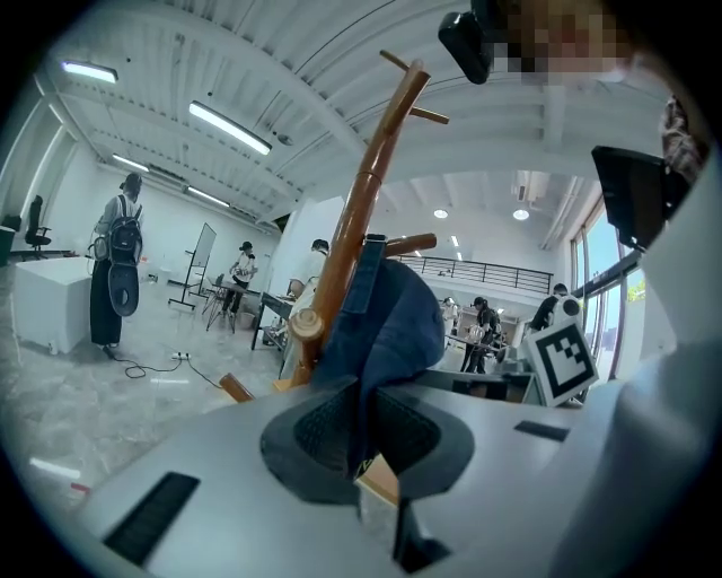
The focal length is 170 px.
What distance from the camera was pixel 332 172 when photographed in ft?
7.954

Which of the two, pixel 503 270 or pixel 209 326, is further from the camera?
pixel 503 270

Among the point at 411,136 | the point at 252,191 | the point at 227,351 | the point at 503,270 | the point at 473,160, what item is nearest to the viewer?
the point at 473,160

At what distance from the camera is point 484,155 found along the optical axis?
3.807ft

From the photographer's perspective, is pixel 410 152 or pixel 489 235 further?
pixel 489 235

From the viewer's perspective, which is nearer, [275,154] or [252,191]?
[275,154]

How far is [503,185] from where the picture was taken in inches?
139.31

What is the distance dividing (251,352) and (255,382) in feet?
2.517

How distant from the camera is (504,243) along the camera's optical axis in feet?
16.447

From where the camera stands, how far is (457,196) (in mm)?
5059

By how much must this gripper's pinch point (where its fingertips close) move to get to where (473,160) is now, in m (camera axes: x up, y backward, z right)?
(1.318, -1.134, 1.095)

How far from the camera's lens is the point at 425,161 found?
5.071 feet

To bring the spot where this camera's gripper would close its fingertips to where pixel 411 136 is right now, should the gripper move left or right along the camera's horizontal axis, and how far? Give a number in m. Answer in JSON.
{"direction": "right", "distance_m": 0.547}

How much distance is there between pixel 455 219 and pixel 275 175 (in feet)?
20.785

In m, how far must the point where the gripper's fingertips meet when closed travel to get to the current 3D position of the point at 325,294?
0.076

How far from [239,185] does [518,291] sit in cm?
899.9

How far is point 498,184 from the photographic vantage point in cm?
362.5

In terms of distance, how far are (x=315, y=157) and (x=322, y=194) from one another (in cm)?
67.7

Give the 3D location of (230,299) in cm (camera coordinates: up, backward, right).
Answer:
(-22.1, -336.1, -297.0)

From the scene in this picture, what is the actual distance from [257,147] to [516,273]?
25.079 ft

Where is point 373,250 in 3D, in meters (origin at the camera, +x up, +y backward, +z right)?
(0.037, -0.153, 0.013)

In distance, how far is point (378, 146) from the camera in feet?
0.544

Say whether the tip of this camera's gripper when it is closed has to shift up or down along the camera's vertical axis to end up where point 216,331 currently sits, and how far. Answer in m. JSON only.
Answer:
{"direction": "down", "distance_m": 0.647}

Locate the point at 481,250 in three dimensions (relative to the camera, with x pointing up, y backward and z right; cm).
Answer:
(152.4, -559.8, 459.2)

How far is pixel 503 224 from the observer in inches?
193.16

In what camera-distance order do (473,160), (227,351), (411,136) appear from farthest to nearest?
(227,351) → (411,136) → (473,160)

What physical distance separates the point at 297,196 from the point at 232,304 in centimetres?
284.1
